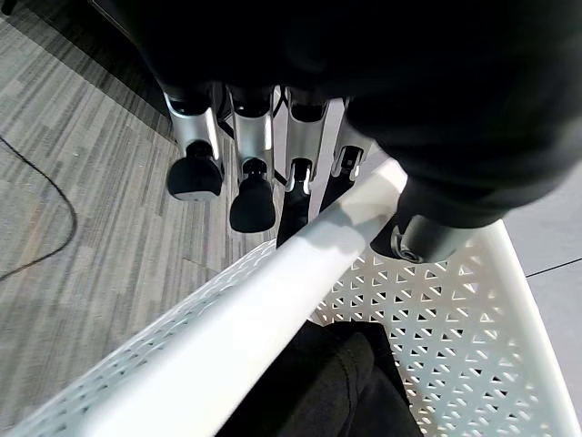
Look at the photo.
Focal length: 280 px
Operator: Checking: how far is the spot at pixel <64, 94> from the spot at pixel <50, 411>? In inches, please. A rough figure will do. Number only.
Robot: 45
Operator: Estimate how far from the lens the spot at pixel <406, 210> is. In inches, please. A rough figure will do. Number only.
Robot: 4
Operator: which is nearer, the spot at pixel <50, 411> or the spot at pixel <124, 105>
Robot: spot at pixel <50, 411>
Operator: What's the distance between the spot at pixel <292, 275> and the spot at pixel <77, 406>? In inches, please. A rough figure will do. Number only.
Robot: 3
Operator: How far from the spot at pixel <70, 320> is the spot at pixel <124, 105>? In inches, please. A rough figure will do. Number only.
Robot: 33
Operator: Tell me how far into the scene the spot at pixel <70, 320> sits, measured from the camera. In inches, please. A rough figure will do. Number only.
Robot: 26
